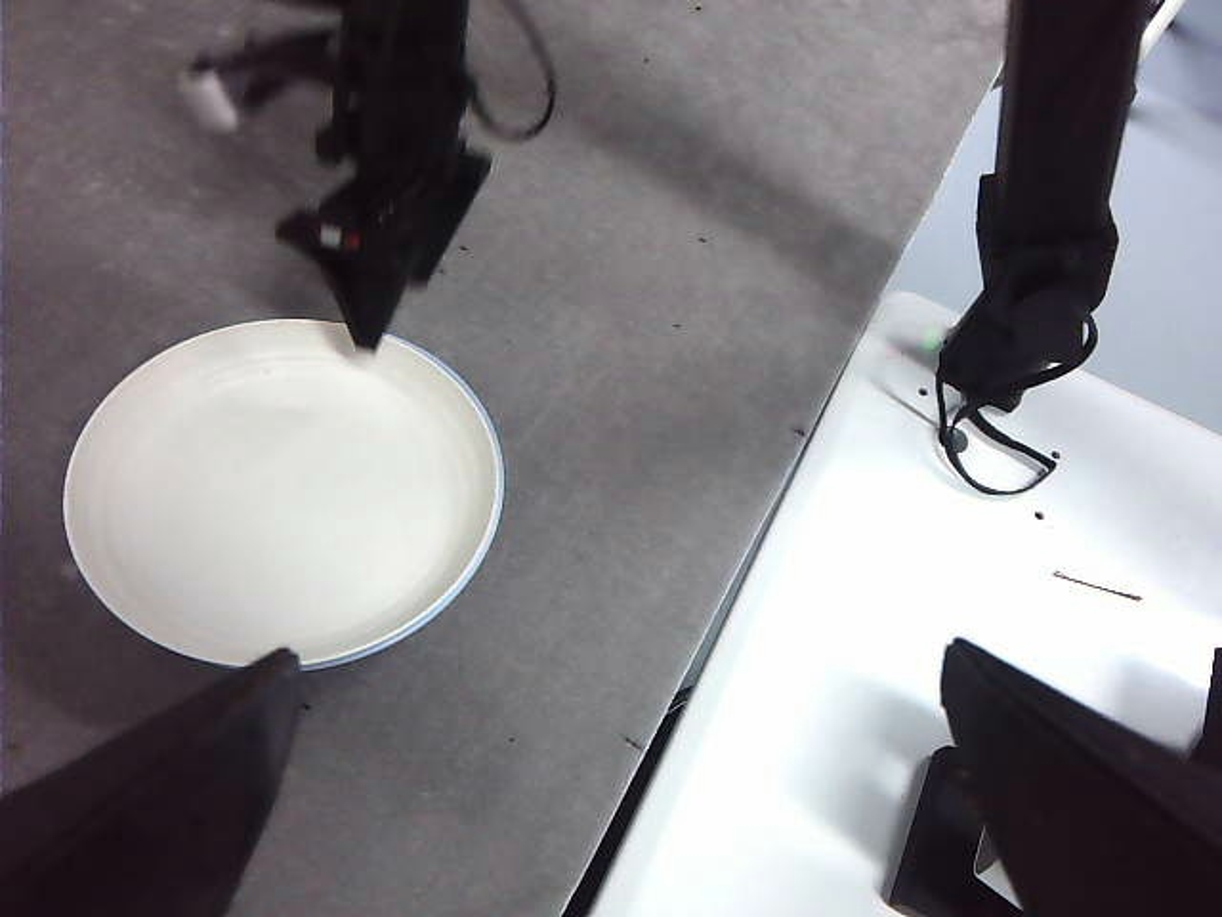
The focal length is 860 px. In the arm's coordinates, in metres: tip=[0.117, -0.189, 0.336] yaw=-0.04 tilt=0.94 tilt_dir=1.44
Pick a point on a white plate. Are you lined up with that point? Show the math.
White plate: at (281, 486)
Where the gripper would land if lowered vertically: (549, 912)
Gap right in the image ≈ -0.151 m
Gap up in the image ≈ 0.200 m
Image right, in the arm's axes = (cos(yaw), sin(yaw)) = (cos(-0.04), sin(-0.04)) = (0.999, -0.040)
Image up, in the arm's axes = (-sin(yaw), cos(yaw)) = (0.040, 0.999)
Move = gap right * image right + gap up * image up = -0.151 * (0.999, -0.040) + 0.200 * (0.040, 0.999) = (-0.143, 0.206) m
Goal = tip + move = (0.117, -0.189) + (-0.143, 0.206) = (-0.026, 0.017) m
Length of the move = sqrt((-0.143)^2 + 0.206^2) = 0.251 m
Lined up (within 0.02 m)? 0.251 >= 0.02, so no
